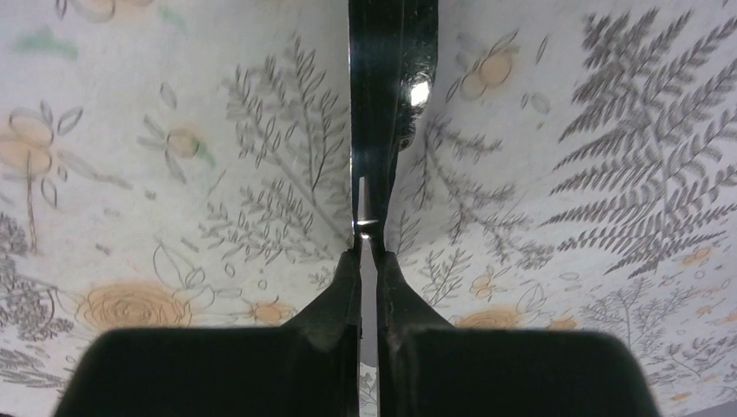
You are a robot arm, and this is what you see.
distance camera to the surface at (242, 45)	9.4 cm
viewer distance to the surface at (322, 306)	9.0 cm
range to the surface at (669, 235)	18.3 cm
